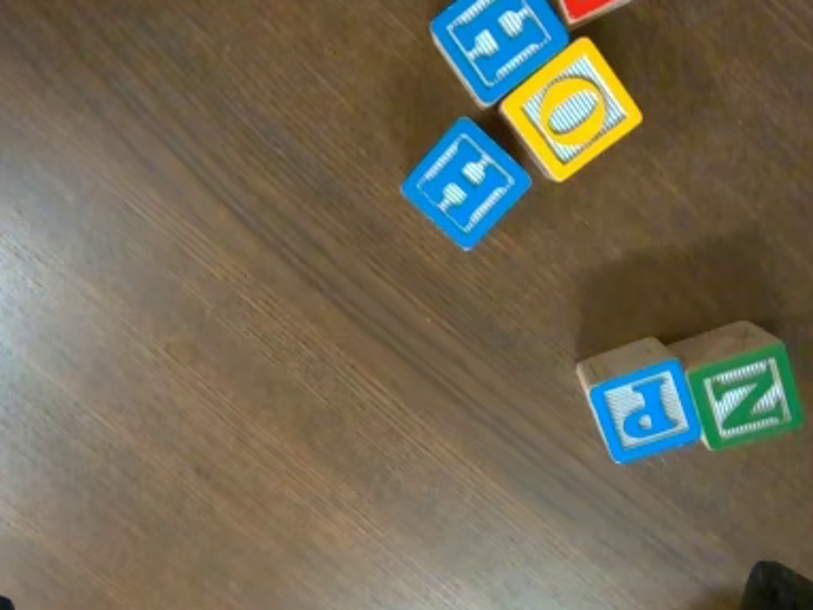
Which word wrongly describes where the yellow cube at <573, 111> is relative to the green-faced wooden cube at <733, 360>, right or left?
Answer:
right
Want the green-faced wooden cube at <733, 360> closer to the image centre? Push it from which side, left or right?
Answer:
right
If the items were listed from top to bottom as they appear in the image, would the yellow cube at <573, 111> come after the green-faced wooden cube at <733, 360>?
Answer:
no
